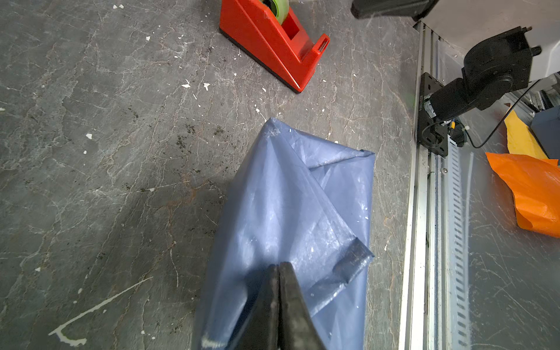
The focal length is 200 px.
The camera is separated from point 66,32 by 21.4 centimeters.
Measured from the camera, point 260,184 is 9.8 centimeters away.
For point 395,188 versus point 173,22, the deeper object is point 395,188.
